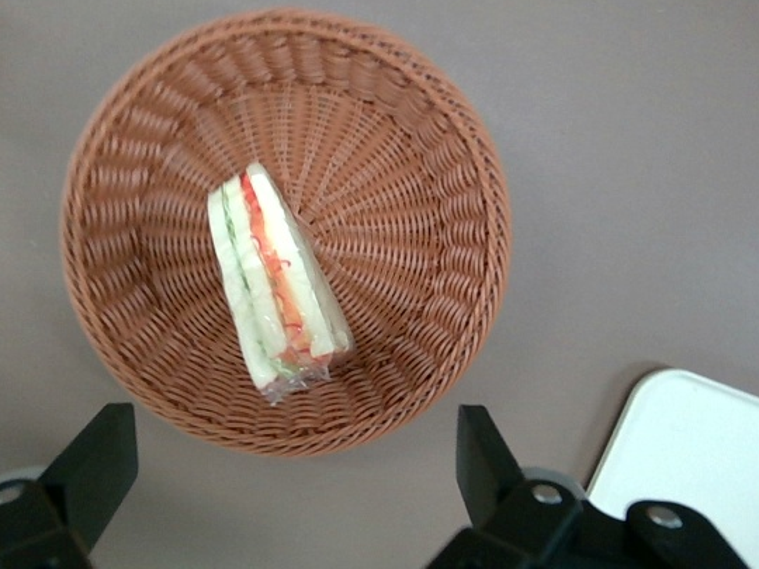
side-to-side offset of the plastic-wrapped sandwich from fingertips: Roughly 18 mm to the left.
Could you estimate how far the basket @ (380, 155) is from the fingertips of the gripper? Approximately 254 mm.
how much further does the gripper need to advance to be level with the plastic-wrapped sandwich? Close to 140 mm.
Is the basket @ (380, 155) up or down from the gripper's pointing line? Move up.
